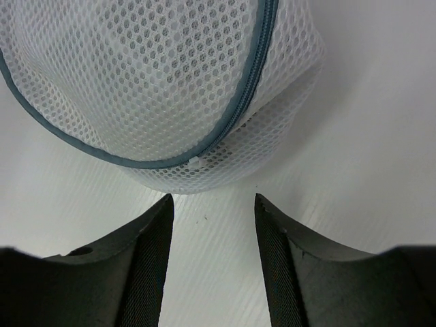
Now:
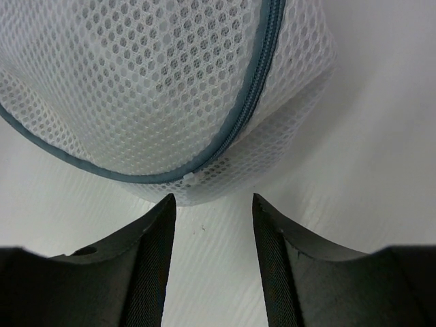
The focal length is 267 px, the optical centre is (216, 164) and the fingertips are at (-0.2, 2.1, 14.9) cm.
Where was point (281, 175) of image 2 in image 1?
[279, 165]
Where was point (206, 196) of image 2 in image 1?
[209, 183]
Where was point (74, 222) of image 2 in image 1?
[83, 215]
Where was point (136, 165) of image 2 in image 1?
[147, 150]
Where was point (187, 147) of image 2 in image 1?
[193, 133]
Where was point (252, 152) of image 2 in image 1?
[250, 140]
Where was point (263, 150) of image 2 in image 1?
[260, 138]
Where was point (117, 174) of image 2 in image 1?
[128, 161]
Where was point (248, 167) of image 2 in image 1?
[248, 155]
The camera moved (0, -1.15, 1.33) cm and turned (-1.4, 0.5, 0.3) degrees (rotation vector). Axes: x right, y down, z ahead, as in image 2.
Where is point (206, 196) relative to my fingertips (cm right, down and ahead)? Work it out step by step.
Match in image 1: (209, 183)
Lens distortion: small
Corrected for the turn = (209, 183) rotated by (1.4, -0.5, -0.3) degrees = (207, 176)
Disparity in y = 176 - 196 = -20 px
Pixels from centre = 176 - 164 = 12 px
Depth = (focal length × move down - pixels from centre × move ahead) / disparity = (267 × (-1.15) - 12 × 1.33) / (-20) = (-307.05 - 15.96) / (-20) = -323.01 / (-20) = 16.2 cm
Right of the camera = (x - centre x) × depth / focal length = (206 - 216) × 16.2 / 267 = -0.6 cm
Down from the camera = (y - centre y) × depth / focal length = (196 - 164) × 16.2 / 267 = 1.9 cm
Offset = (right, down, depth) - fingertips = (-0.6, 1.9, 16.2) - (-0.2, 2.1, 14.9) = (-0.4, -0.2, 1.3) cm
Between the fingers? maybe
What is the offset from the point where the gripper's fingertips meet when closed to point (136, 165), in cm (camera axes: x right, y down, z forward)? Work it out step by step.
Match in image 1: (147, 150)
Lens distortion: small
Corrected for the turn = (147, 150) rotated by (1.4, -0.5, -0.3) degrees = (144, 144)
Disparity in y = 144 - 165 = -21 px
Pixels from centre = 144 - 164 = -20 px
Depth = (focal length × move down - pixels from centre × move ahead) / disparity = (267 × (-1.15) - (-20) × 1.33) / (-21) = (-307.05 - (-26.6)) / (-21) = -280.45 / (-21) = 13.4 cm
Right of the camera = (x - centre x) × depth / focal length = (136 - 216) × 13.4 / 267 = -4.0 cm
Down from the camera = (y - centre y) × depth / focal length = (165 - 164) × 13.4 / 267 = 0.1 cm
Offset = (right, down, depth) - fingertips = (-4.0, 0.1, 13.4) - (-0.2, 2.1, 14.9) = (-3.8, -2.0, -1.5) cm
Between the fingers? no
